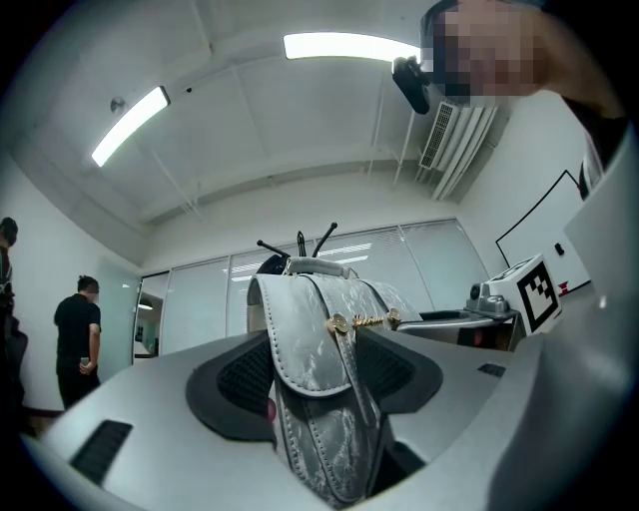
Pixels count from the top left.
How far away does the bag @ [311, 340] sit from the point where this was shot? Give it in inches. 3.3 in
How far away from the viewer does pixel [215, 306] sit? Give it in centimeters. 164.1 cm
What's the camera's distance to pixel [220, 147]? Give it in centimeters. 159.0 cm
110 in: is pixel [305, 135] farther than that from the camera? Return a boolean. false
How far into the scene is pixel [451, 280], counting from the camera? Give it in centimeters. 151.7 cm
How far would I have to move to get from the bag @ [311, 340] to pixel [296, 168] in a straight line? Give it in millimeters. 2467 mm
